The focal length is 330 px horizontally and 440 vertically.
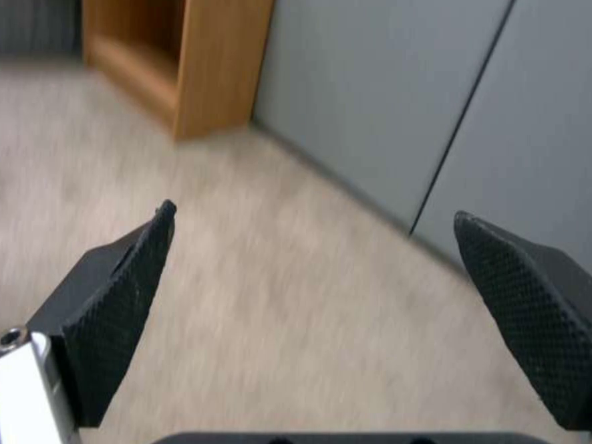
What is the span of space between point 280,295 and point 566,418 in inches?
19.75

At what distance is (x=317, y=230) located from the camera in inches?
29.77

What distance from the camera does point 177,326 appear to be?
1.485ft

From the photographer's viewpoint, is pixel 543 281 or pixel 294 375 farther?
pixel 294 375

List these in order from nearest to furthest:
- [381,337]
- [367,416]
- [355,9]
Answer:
[367,416] < [381,337] < [355,9]

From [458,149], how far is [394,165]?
0.152 metres

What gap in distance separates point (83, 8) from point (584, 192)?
1.245m

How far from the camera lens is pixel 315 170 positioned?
0.976 m

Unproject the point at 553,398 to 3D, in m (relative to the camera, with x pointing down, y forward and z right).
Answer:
(0.033, 0.081, 0.065)

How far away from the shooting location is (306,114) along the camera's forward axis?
948 millimetres

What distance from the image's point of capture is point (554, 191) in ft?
2.252

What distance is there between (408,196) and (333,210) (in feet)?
0.650

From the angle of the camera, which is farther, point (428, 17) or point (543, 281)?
point (428, 17)

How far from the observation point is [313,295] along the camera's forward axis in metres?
0.595

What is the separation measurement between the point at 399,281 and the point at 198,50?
1.999 ft

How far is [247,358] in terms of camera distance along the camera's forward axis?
17.95 inches

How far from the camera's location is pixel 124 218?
0.572 m

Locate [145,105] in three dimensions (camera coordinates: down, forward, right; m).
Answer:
(-0.232, 0.851, -0.398)

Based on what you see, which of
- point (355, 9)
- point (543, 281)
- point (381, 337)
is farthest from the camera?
point (355, 9)

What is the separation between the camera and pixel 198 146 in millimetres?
835

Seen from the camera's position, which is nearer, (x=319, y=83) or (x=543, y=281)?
(x=543, y=281)

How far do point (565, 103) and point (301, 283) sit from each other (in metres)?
0.587

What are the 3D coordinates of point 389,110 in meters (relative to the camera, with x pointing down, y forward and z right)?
(-0.211, 0.823, 0.235)
